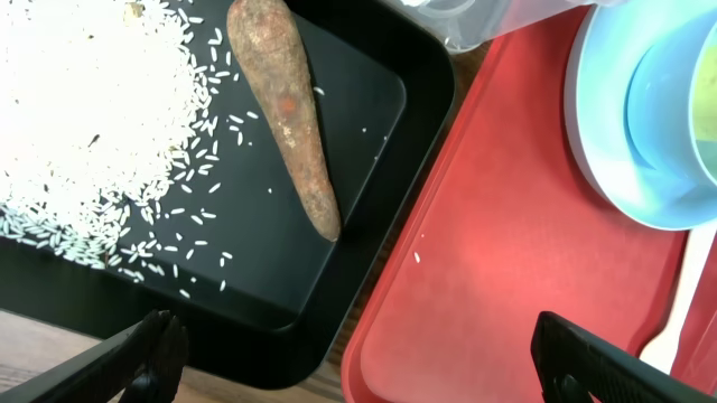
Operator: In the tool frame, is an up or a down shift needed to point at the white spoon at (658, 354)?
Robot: down
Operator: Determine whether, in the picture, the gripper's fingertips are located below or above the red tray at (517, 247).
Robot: below
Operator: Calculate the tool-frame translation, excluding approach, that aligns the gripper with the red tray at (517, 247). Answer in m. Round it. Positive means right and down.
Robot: 0.11, 0.06
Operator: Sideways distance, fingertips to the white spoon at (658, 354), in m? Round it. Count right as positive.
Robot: 0.23
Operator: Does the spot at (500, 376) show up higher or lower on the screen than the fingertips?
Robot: lower
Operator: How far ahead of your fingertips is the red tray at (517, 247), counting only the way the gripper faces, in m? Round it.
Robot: 0.13
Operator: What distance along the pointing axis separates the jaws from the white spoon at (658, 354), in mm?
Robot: 124
